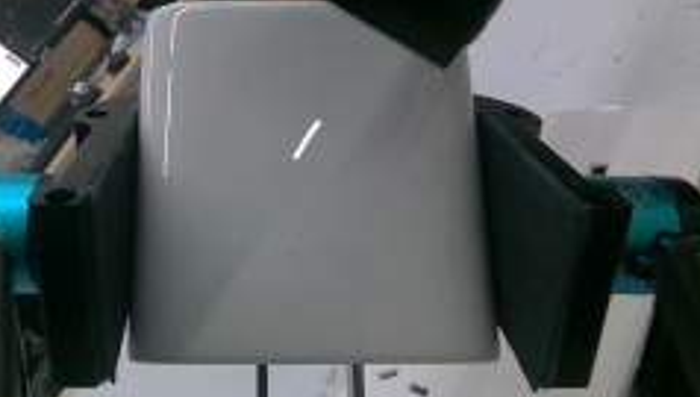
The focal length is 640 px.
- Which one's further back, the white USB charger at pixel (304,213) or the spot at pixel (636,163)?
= spot at pixel (636,163)
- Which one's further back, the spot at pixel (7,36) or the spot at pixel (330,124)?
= spot at pixel (7,36)
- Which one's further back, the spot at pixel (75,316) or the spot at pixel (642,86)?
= spot at pixel (642,86)
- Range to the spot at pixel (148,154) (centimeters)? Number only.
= 7.6
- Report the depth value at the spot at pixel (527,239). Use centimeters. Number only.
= 7.4
